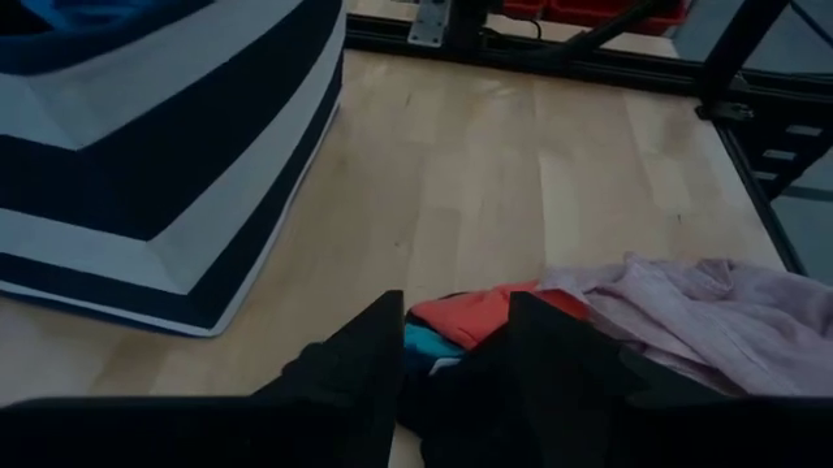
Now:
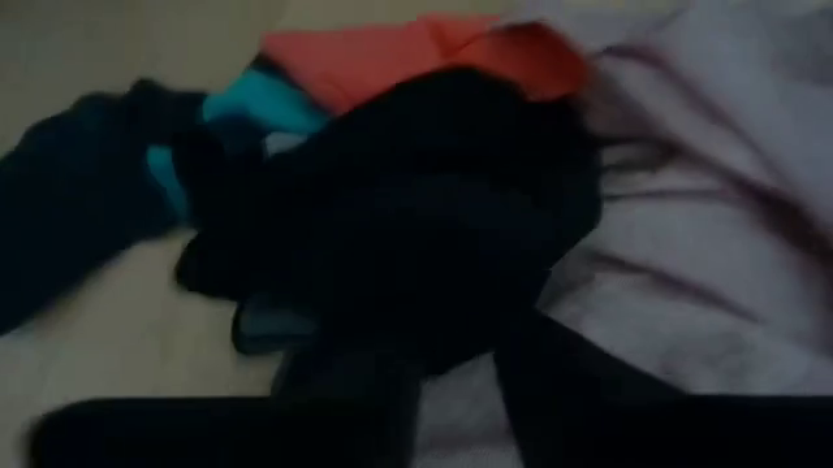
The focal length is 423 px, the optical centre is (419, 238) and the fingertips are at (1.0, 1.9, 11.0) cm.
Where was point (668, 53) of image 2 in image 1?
[626, 293]
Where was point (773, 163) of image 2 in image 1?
[694, 348]
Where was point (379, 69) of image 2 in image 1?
[485, 321]
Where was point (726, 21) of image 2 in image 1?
[649, 274]
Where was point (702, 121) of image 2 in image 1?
[653, 328]
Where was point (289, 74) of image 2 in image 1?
[435, 327]
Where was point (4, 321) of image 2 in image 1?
out of view
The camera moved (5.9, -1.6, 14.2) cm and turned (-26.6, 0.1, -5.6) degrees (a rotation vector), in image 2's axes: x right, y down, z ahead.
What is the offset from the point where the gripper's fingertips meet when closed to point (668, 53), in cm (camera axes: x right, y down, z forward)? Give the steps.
Match in image 1: (626, 293)
Lens distortion: small
Corrected for the turn = (626, 293) rotated by (26.6, -0.1, 5.6) degrees = (636, 113)
Parallax in y = 113 − 53 = 60 px
Pixels from centre = 113 − 238 = -125 px
Depth = (focal length × move down − pixels from centre × move ahead) / parallax = (423 × (-1.6) − (-125) × 14.2) / 60 = (-676.8 − (-1775)) / 60 = 1098.2 / 60 = 18.3 cm
Right of the camera ≈ 10.9 cm
Down from the camera ≈ -8.1 cm
From the fingertips = (right, down, depth) − fingertips = (10.9, -8.1, 18.3) − (1.0, 1.9, 11.0) = (9.9, -10.0, 7.3) cm
Between the fingers? no
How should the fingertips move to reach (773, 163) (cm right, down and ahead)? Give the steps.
Match in image 1: (694, 348)
Lens distortion: small
Corrected for the turn = (694, 348) rotated by (26.6, -0.1, 5.6) degrees = (684, 174)
Parallax in x = 684 − 773 = -89 px
Pixels from centre = 684 − 419 = 265 px
Depth = (focal length × move right − pixels from centre × move ahead) / parallax = (423 × 5.9 − 265 × 14.2) / (-89) = (2495.7 − 3763) / (-89) = -1267.3 / (-89) = 14.2 cm
Right of the camera ≈ 12.1 cm
Down from the camera ≈ -2.6 cm
From the fingertips = (right, down, depth) − fingertips = (12.1, -2.6, 14.2) − (1.0, 1.9, 11.0) = (11.1, -4.5, 3.2) cm
Between the fingers? no
